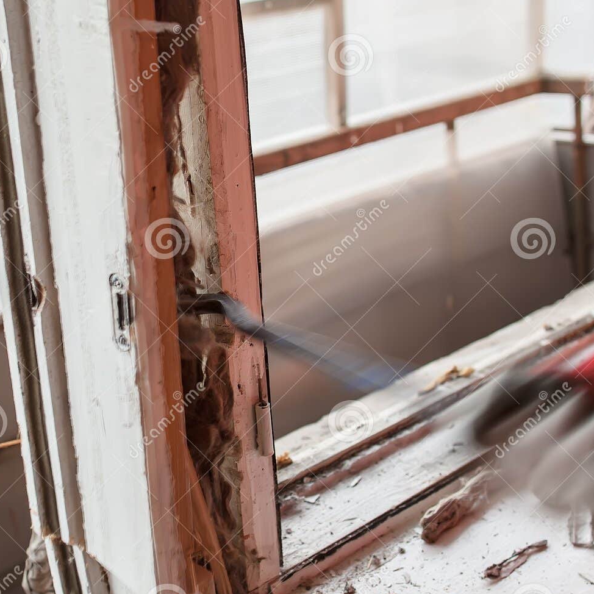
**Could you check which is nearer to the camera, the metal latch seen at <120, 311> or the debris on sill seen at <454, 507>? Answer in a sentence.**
The metal latch sits closer.

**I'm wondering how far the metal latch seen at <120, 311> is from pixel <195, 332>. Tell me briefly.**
Estimated: 7.0 cm.

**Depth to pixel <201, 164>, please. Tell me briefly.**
102.7 cm or so.

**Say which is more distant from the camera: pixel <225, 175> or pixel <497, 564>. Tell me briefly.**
pixel <497, 564>

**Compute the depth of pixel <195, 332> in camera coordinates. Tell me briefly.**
107.6 cm from the camera.

